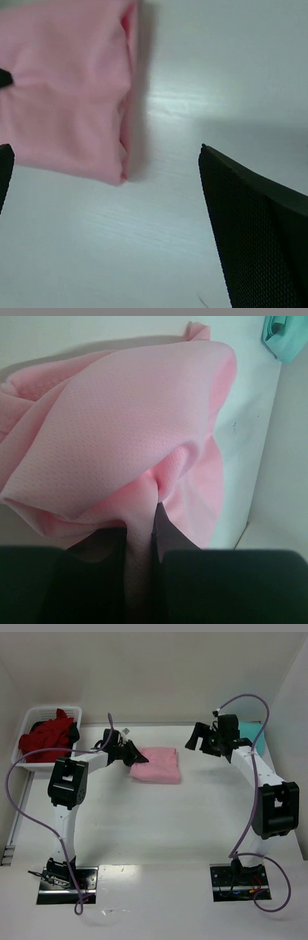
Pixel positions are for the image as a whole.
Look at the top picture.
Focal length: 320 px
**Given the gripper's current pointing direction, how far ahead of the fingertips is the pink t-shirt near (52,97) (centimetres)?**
13.7

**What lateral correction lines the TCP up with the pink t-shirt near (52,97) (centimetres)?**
left: 6.0

